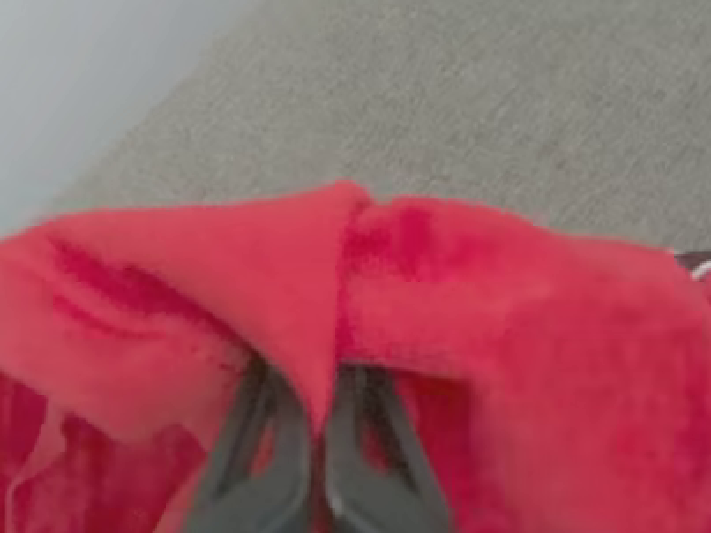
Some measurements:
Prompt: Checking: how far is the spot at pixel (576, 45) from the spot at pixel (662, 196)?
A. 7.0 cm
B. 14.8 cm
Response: A

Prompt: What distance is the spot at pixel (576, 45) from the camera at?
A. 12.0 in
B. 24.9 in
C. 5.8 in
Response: A

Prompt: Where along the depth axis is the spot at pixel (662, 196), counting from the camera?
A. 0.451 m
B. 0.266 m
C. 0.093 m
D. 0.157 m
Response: B

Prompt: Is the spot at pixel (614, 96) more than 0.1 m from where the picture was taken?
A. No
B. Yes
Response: B

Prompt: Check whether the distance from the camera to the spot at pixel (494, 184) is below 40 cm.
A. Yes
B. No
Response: A

